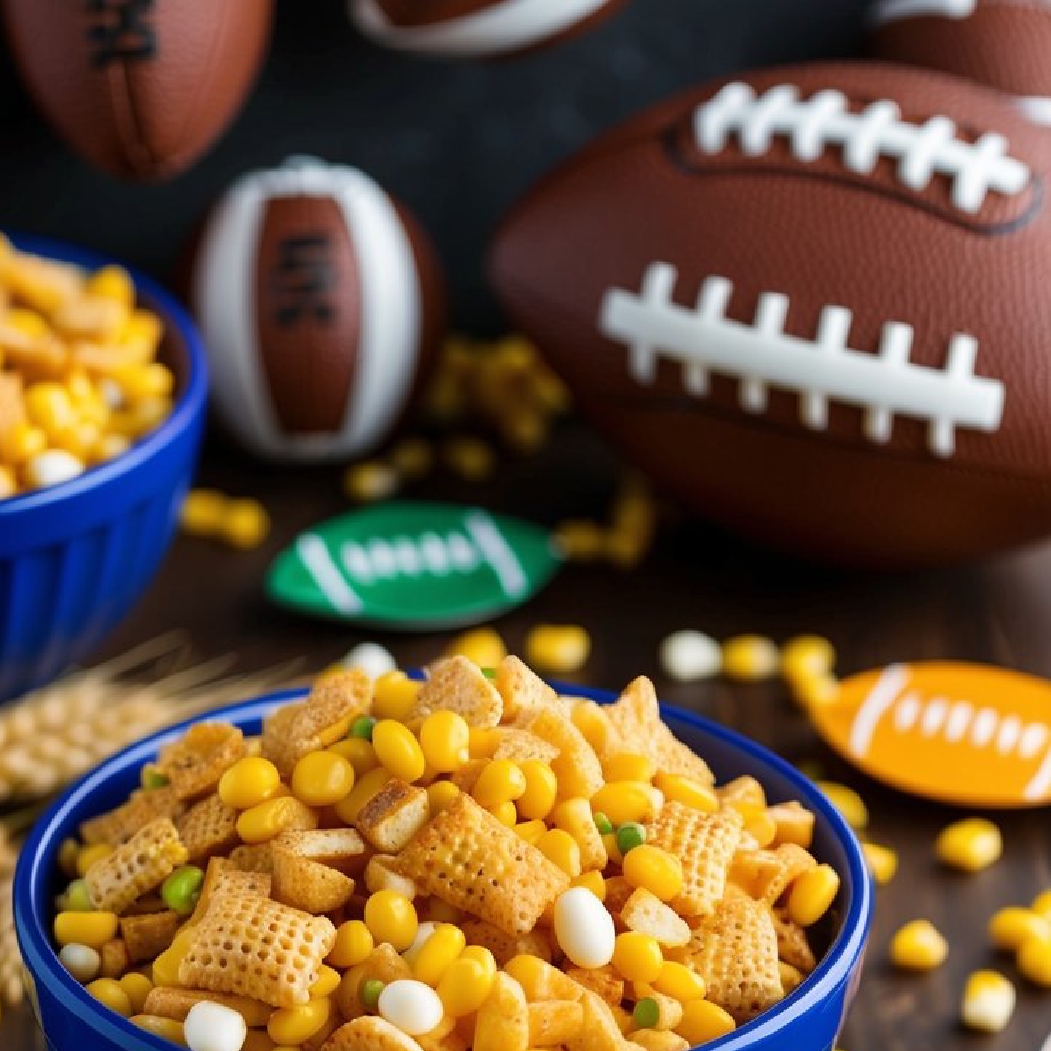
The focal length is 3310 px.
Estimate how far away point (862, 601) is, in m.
0.87
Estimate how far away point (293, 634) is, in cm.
85.2
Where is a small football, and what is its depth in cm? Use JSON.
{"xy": [314, 309], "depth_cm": 90.0}
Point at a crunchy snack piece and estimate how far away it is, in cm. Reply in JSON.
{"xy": [483, 868], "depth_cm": 54.1}
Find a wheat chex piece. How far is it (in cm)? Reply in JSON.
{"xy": [255, 949], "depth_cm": 53.2}
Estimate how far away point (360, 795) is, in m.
0.56
